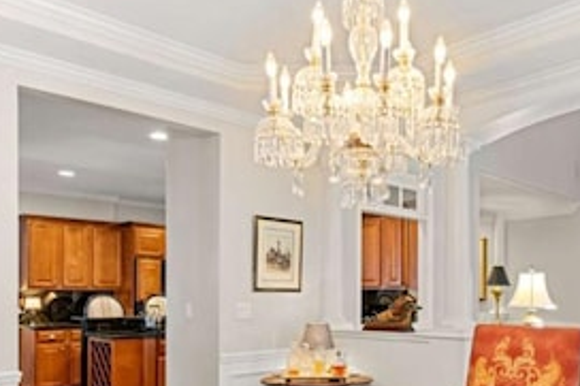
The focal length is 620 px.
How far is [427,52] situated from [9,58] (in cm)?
226

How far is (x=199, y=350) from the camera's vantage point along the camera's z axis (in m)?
4.30

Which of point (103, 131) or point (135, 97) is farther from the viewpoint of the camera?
point (103, 131)

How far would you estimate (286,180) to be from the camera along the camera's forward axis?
463 centimetres

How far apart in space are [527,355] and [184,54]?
2.53 m

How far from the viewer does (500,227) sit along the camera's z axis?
9.62 m

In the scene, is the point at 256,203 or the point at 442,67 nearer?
the point at 442,67

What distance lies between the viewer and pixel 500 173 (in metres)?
7.26

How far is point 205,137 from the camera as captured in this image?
446 centimetres

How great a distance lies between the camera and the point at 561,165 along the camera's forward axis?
847cm

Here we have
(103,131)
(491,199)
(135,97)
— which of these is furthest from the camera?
(491,199)

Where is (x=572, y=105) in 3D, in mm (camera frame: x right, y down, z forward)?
(1677, -509, 3631)

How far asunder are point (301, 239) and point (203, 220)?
73 cm

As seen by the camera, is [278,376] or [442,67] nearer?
[442,67]

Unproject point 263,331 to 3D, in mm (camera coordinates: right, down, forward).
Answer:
(-178, 988, 4342)

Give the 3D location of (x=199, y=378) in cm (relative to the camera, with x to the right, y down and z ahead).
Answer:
(-62, 130, 428)

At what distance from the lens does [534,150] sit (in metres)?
7.92

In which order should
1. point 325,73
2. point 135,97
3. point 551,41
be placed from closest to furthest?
1. point 325,73
2. point 551,41
3. point 135,97

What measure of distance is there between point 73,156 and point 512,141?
4958 millimetres

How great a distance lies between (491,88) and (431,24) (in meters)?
0.68

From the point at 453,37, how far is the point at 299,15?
33.8 inches

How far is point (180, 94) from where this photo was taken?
4.15 m

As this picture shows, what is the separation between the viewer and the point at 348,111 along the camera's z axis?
2403 millimetres
